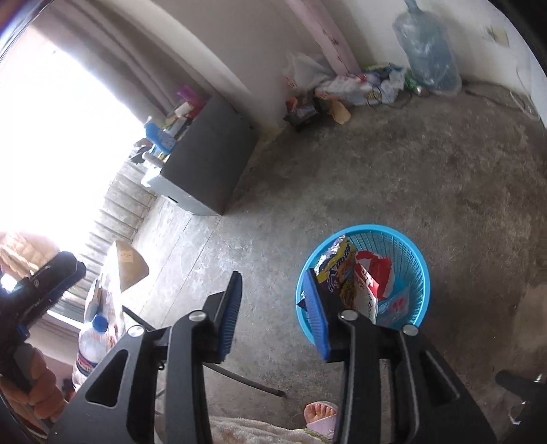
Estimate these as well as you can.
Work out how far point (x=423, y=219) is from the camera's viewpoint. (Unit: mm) 477 mm.
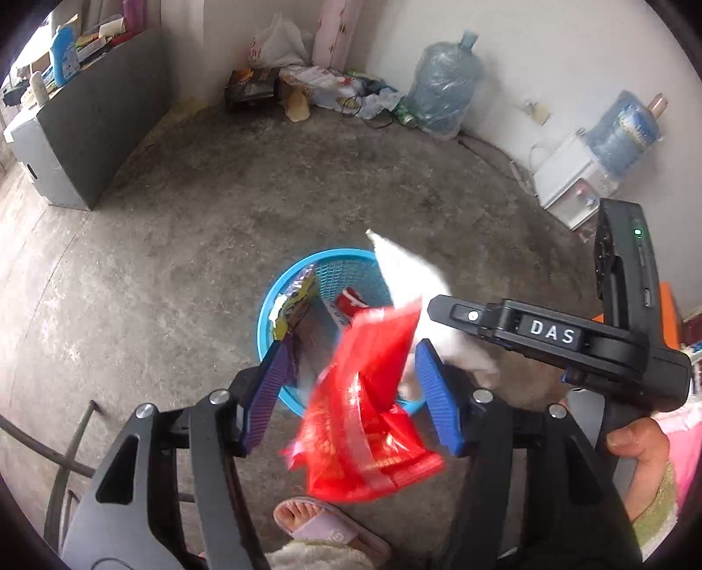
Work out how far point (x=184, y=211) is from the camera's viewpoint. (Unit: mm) 580 mm.
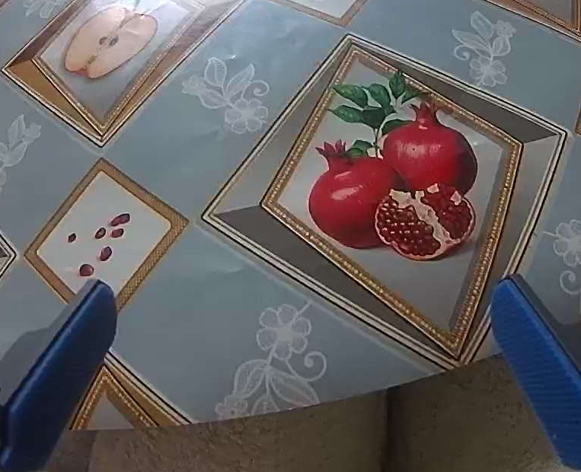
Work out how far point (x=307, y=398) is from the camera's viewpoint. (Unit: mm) 178 mm.
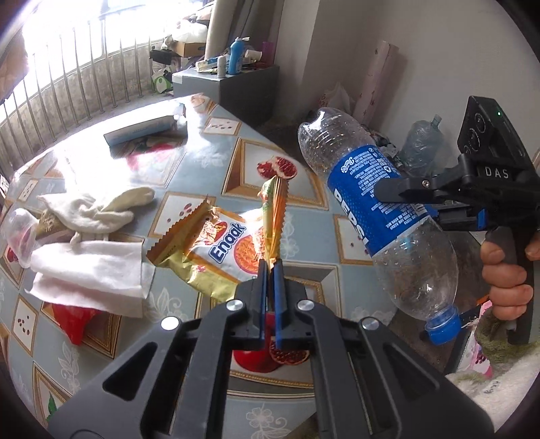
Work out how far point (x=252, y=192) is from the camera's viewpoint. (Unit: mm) 247 mm.
